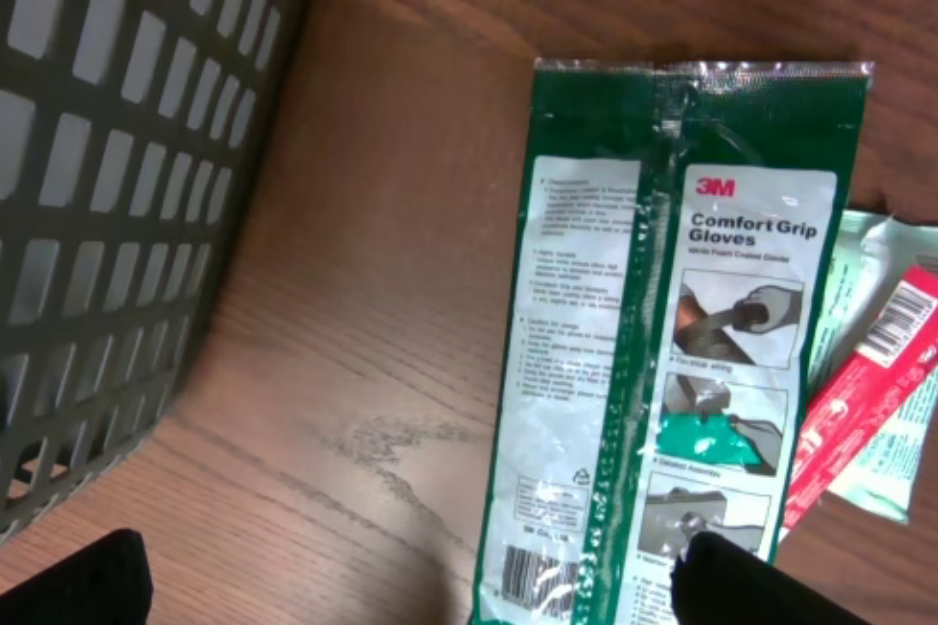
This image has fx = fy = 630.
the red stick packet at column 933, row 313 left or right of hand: Right.
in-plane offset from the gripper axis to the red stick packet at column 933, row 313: Right 21 cm, down 2 cm.
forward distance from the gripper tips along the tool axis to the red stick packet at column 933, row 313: 15 cm.
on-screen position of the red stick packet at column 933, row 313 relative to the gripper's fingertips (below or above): Above.
